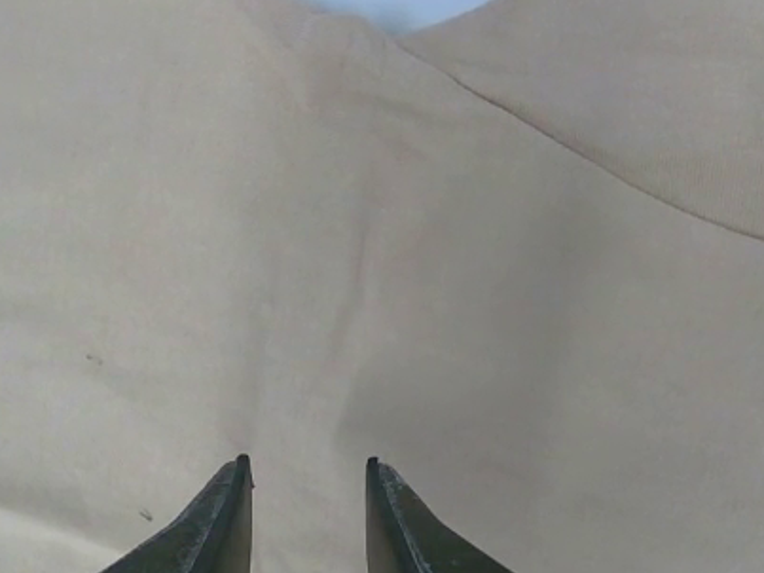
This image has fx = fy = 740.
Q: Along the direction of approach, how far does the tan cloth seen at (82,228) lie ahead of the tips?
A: Roughly 76 millimeters.
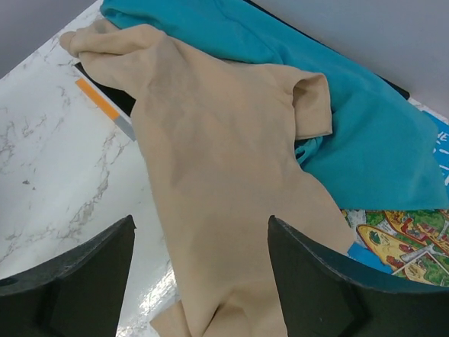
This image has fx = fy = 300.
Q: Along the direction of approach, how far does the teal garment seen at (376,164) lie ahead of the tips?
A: Roughly 88 millimeters.
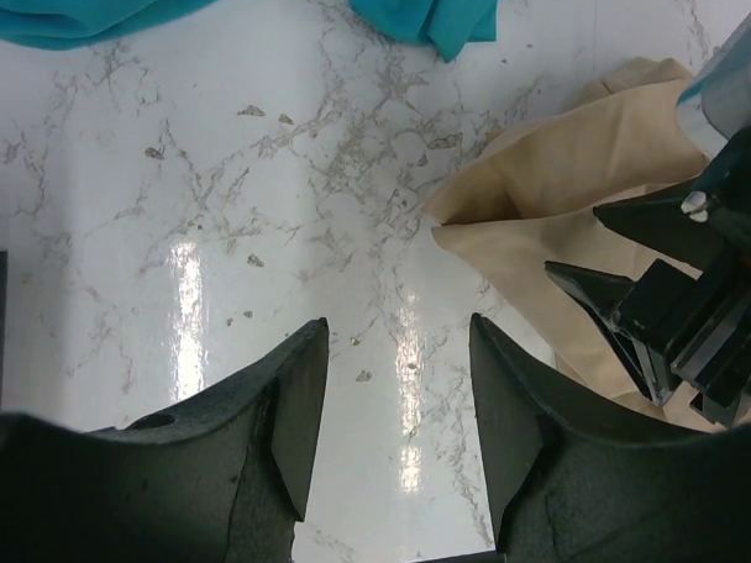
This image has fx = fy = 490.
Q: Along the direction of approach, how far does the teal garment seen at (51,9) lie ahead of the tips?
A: Roughly 170 millimeters.
